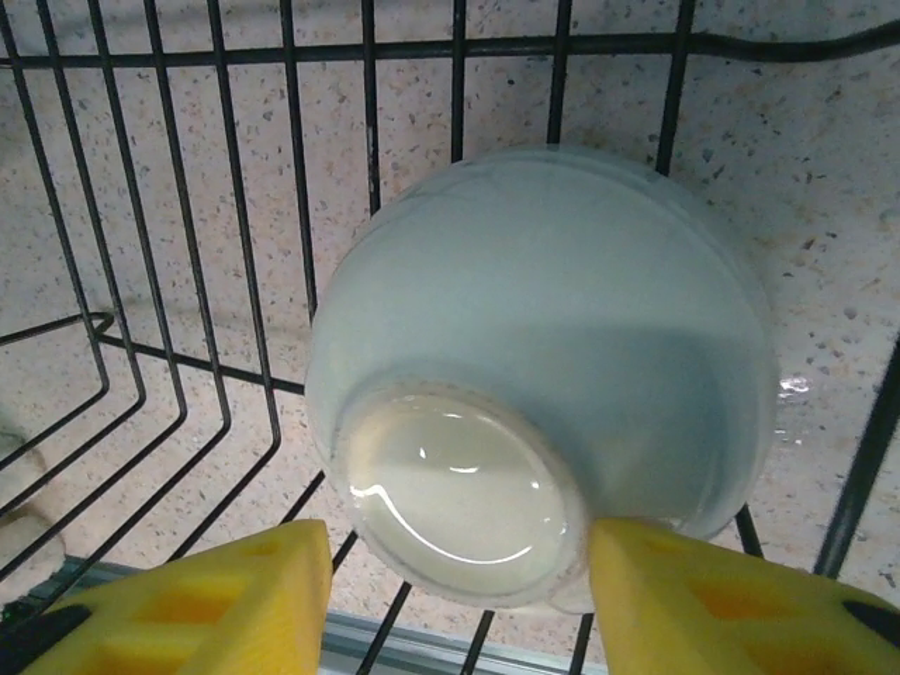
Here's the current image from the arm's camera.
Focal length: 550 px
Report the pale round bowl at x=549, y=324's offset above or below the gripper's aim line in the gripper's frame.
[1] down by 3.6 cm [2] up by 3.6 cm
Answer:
[2] up by 3.6 cm
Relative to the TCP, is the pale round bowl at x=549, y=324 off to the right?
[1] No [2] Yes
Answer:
[2] Yes
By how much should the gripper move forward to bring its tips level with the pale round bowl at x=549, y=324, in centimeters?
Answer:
1.3 cm.
